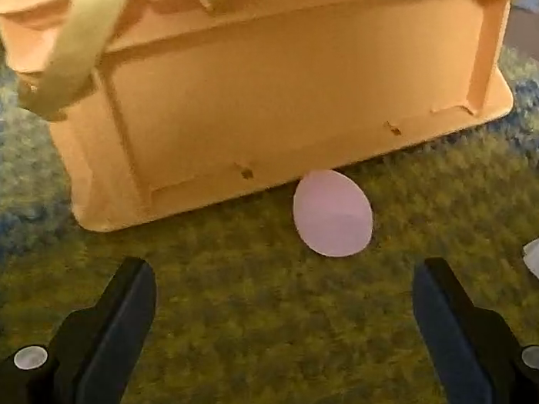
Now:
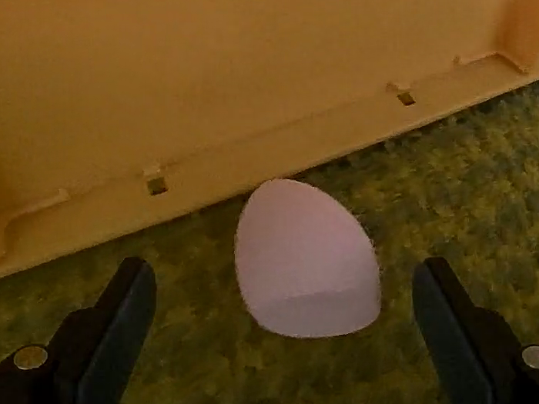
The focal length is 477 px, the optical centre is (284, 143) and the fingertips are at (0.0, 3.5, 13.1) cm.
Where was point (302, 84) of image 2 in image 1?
[333, 119]
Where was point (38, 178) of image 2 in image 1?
[178, 165]
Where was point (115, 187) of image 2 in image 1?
[222, 173]
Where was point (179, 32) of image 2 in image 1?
[270, 87]
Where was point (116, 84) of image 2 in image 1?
[234, 112]
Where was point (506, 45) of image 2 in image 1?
[462, 99]
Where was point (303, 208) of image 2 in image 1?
[333, 188]
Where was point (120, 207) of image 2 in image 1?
[223, 185]
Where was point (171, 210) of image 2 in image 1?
[253, 188]
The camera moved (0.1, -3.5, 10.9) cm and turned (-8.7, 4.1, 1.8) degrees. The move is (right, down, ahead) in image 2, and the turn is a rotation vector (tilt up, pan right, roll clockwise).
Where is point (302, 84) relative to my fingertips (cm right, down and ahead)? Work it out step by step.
In image 1: (333, 119)
Lens distortion: small
With the camera's turn undone = (333, 119) rotated by (8.7, -4.1, -1.8) degrees = (297, 45)
Parallax in y = 45 - 84 = -39 px
Pixels from centre = 45 - 143 = -98 px
Depth = (focal length × move down - pixels from centre × move ahead) / parallax = (477 × (-3.5) - (-98) × 10.9) / (-39) = (-1669.5 - (-1068.2)) / (-39) = -601.3 / (-39) = 15.4 cm
Right of the camera = (x - centre x) × depth / focal length = (302 - 284) × 15.4 / 477 = 0.6 cm
Down from the camera = (y - centre y) × depth / focal length = (84 - 143) × 15.4 / 477 = -1.9 cm
From the fingertips = (right, down, depth) - fingertips = (0.6, -1.9, 15.4) - (0.0, 3.5, 13.1) = (0.6, -5.4, 2.3) cm
Between the fingers? no
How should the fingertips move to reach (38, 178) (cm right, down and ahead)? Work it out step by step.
In image 1: (178, 165)
Lens distortion: too large to triangulate
Depth ≈ 12.9 cm
Right of the camera ≈ -7.3 cm
Down from the camera ≈ 1.0 cm
From the fingertips = (right, down, depth) - fingertips = (-7.3, 1.0, 12.9) - (0.0, 3.5, 13.1) = (-7.3, -2.5, -0.2) cm
Between the fingers? no
